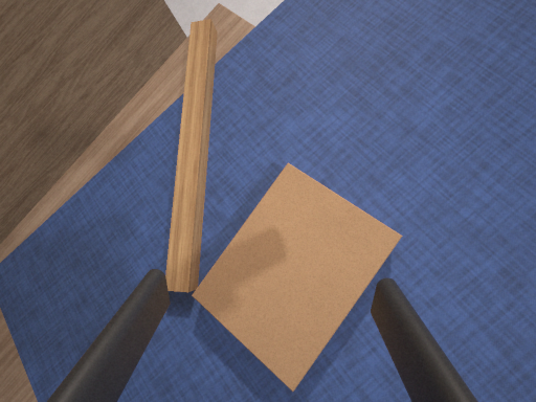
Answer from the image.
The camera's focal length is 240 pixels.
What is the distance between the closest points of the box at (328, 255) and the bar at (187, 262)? about 0.7 centimeters
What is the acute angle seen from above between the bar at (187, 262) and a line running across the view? about 88°
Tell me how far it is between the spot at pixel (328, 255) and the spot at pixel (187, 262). about 12.7 centimeters
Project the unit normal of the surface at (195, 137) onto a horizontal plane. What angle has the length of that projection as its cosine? about 89°
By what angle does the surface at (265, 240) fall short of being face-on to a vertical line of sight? about 0°
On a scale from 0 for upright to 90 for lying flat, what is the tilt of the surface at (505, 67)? about 90°
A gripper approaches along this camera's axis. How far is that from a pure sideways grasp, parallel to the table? about 75°
